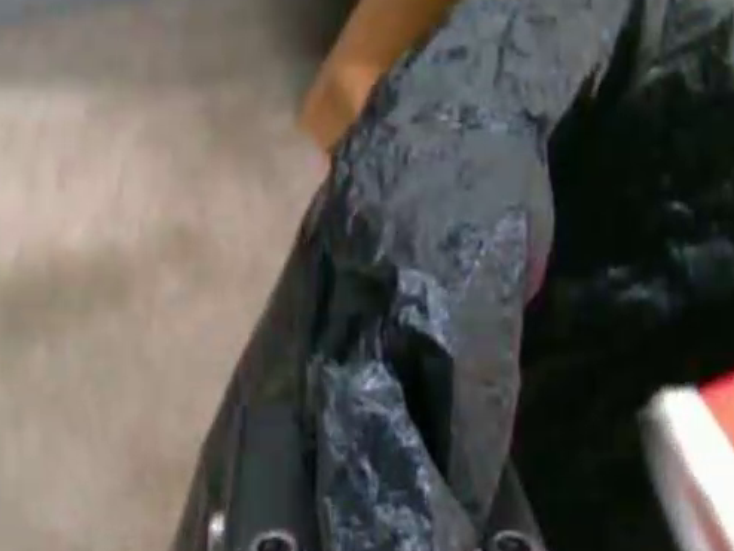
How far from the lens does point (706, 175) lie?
0.638 feet

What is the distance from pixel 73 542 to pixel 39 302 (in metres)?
0.159

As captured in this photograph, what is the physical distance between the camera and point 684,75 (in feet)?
0.592

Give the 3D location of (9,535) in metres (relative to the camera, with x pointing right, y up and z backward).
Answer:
(-0.267, -0.144, -0.506)

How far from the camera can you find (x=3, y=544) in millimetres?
499

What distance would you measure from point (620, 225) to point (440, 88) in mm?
83

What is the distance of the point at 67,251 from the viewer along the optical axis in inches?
22.97

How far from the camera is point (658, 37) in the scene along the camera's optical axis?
17.5cm

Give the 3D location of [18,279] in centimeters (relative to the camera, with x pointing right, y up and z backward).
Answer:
(-28.5, -0.2, -57.0)

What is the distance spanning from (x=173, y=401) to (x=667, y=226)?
0.494 m

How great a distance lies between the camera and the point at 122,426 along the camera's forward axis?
598 millimetres

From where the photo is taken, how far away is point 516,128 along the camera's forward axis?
126mm

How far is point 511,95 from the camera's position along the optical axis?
0.131 metres

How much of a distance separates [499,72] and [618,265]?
0.082 meters
